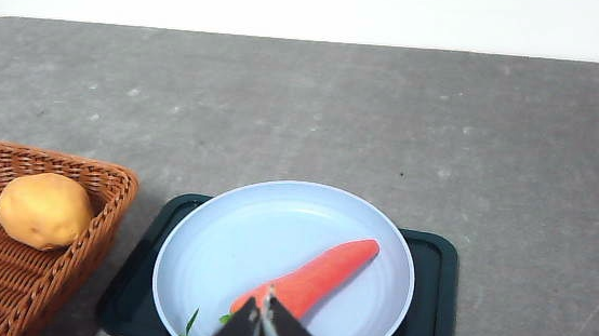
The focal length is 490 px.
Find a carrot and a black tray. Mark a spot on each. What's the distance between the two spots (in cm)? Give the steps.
Carrot: at (313, 277), depth ≈ 35.2 cm
Black tray: at (430, 314), depth ≈ 36.1 cm
Gap in the image plane ≈ 9.2 cm
Depth gap = 36.1 - 35.2 = 0.9 cm
Distance = √(gap in the image plane² + depth gap²) = √(9.2² + 0.9²) = 9.2 cm
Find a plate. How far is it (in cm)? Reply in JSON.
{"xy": [233, 239], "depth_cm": 41.9}
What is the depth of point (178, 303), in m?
0.370
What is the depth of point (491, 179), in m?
0.472
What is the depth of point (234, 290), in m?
0.383
